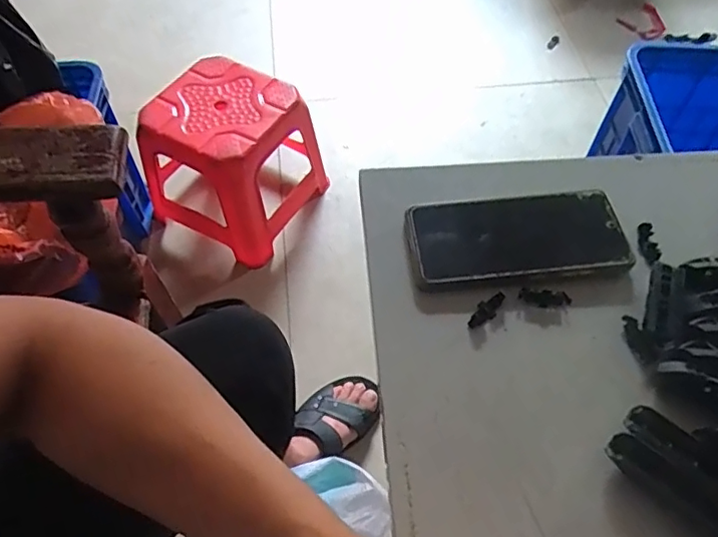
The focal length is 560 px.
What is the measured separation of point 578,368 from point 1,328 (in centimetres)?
36.7

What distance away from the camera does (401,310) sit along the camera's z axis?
0.406 metres

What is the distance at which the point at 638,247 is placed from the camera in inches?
16.93

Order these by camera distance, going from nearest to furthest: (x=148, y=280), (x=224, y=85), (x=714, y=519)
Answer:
(x=714, y=519), (x=148, y=280), (x=224, y=85)

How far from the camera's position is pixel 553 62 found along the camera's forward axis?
1374 mm

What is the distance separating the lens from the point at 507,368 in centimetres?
38.7

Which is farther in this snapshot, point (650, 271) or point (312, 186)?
point (312, 186)

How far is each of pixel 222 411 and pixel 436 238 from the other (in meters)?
0.204

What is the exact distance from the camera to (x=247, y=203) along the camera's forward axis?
3.208 ft

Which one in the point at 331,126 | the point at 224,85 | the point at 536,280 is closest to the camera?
the point at 536,280

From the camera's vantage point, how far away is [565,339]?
0.398 metres

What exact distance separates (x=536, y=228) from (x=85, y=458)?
1.135ft

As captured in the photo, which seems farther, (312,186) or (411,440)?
(312,186)

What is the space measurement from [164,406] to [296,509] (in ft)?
0.317

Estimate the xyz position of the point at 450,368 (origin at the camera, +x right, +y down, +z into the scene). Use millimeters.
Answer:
(63, 69, 386)

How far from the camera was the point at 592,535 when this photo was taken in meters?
0.327

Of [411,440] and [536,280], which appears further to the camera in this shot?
[536,280]

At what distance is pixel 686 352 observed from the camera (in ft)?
1.216

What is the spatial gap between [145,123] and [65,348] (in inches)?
27.26

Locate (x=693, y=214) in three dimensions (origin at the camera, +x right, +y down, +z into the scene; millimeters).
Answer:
(268, -43, 450)

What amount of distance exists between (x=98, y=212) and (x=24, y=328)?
0.256 metres

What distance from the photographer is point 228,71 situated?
991 mm

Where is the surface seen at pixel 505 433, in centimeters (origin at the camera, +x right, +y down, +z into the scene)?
(9.6, 10.8, 36.6)
